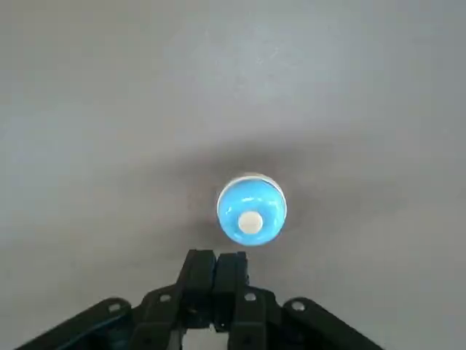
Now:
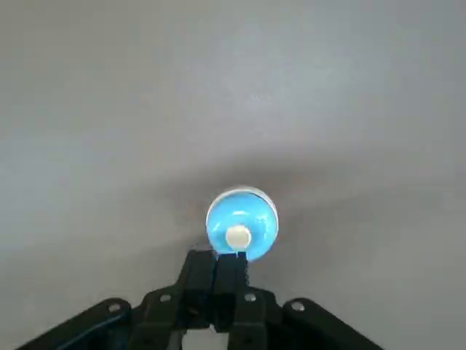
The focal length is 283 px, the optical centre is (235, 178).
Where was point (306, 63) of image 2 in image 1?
[321, 51]
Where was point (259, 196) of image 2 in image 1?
[269, 183]
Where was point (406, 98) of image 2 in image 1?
[417, 91]
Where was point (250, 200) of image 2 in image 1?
[261, 187]
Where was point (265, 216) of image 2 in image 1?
[276, 202]
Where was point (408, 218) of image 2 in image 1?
[410, 207]
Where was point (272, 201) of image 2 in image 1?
[280, 187]
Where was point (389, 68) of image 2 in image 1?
[402, 60]
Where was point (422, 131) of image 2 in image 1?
[430, 124]
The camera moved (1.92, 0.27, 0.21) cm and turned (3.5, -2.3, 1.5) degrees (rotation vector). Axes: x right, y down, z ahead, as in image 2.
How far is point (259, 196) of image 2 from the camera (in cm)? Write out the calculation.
In image 1: (269, 183)
Lens distortion: small
Corrected for the turn = (269, 183) rotated by (-3.5, 2.3, -1.5) degrees = (281, 199)
Disparity in x = 281 - 259 = 22 px
Pixels from centre = 281 - 235 = 46 px
Depth = (focal length · move right - pixels from centre · move ahead) / disparity = (283 · 1.92 - 46 · 0.21) / 22 = (543.36 - 9.66) / 22 = 533.7 / 22 = 24.3 cm
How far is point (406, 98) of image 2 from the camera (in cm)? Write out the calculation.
In image 1: (417, 91)
Lens distortion: small
Corrected for the turn = (417, 91) rotated by (-3.5, 2.3, -1.5) degrees = (428, 103)
Disparity in x = 428 - 406 = 22 px
Pixels from centre = 428 - 235 = 193 px
Depth = (focal length · move right - pixels from centre · move ahead) / disparity = (283 · 1.92 - 193 · 0.21) / 22 = (543.36 - 40.53) / 22 = 502.83 / 22 = 22.9 cm
